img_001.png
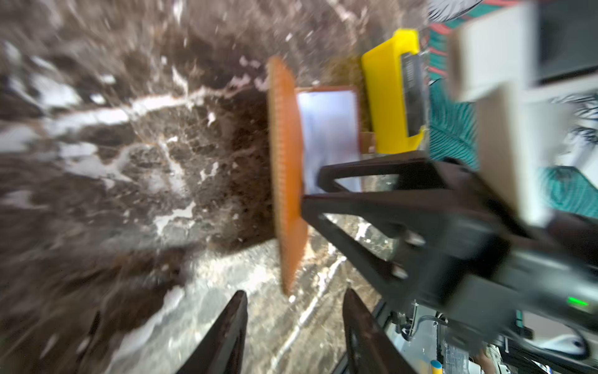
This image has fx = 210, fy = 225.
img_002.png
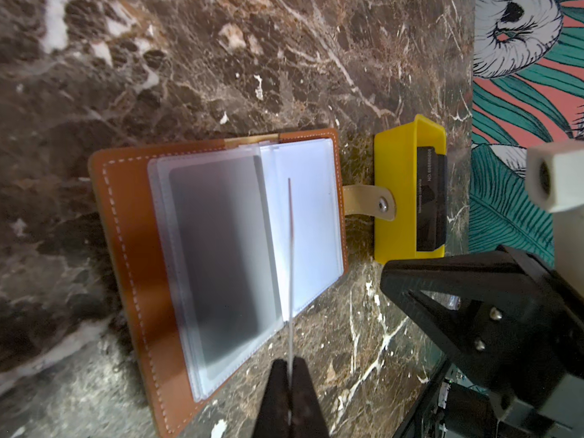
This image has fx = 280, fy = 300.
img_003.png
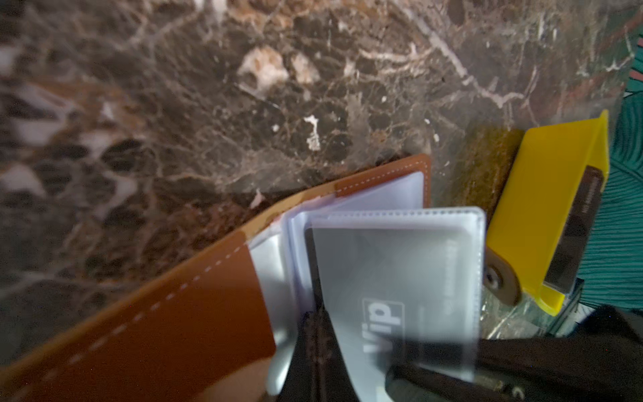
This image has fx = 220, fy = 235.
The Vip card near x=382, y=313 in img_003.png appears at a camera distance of 8.7 cm.
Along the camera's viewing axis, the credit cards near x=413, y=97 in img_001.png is 25.4 cm out.
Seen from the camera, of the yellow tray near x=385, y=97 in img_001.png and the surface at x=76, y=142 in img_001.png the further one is the yellow tray near x=385, y=97 in img_001.png.
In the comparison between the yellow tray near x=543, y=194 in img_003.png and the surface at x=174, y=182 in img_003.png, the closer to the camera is the surface at x=174, y=182 in img_003.png.
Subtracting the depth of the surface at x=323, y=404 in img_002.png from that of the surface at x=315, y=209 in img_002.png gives -3.5 cm.
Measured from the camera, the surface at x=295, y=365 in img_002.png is 9.0 cm away.
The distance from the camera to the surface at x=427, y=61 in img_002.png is 36.7 cm.
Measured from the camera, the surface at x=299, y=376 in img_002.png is 8.4 cm away.
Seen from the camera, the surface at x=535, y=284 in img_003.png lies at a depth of 14.4 cm.
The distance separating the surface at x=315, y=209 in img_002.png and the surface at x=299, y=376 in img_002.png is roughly 11.3 cm.
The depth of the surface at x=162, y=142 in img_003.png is 6.2 cm.
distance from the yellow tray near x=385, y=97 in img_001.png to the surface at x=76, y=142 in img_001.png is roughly 25.6 cm
